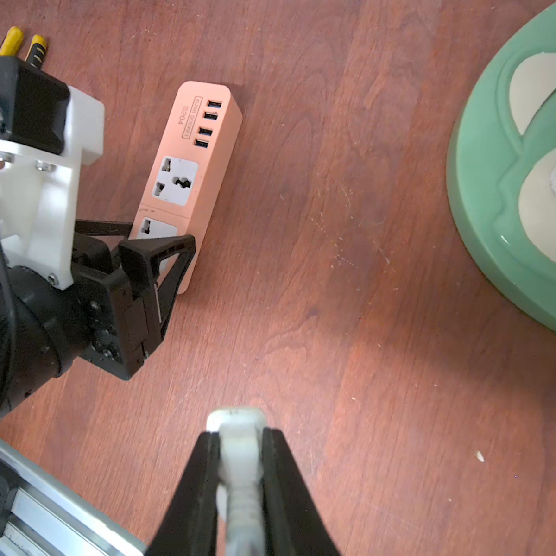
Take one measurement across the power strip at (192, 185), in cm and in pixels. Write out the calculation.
Real size ≈ 5.5 cm
Edges: (150, 172), (217, 194)
Size in pixels = √((217 - 150)² + (194 - 172)²) = 71 px
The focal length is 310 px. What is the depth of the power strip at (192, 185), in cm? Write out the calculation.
Depth = focal length · real size / size in pixels = 310 · 5.5 / 71 = 24.0 cm
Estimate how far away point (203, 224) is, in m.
0.260
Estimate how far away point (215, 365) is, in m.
0.250
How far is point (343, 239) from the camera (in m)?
0.235
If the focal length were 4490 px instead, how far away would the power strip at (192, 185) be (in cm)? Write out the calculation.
Depth = focal length · real size / size in pixels = 4490 · 5.5 / 71 = 347.8 cm
